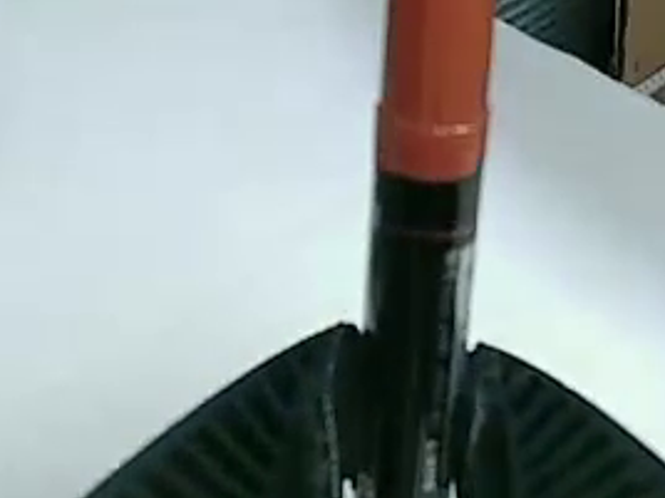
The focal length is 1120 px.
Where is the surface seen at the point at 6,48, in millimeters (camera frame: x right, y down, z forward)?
(-165, -103, 588)

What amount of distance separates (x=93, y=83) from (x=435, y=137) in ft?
1.54

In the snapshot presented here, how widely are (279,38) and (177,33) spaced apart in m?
0.05

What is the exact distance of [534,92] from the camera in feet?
1.85

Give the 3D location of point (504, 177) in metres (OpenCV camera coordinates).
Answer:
(0.081, -0.034, 0.519)

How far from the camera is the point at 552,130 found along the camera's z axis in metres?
0.54

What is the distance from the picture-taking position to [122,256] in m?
0.48

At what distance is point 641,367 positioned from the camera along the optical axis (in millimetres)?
438

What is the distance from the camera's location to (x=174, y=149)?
53.3 cm

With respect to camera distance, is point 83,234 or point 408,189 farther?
point 83,234

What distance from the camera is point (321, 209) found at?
503 millimetres

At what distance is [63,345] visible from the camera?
0.45 meters

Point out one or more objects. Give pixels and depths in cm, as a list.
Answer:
- black marker (432, 90): 12.1 cm

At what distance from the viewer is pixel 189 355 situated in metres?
0.45

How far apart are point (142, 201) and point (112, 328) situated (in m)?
0.07

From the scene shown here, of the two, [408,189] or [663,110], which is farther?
[663,110]

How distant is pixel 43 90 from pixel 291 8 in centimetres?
13.9
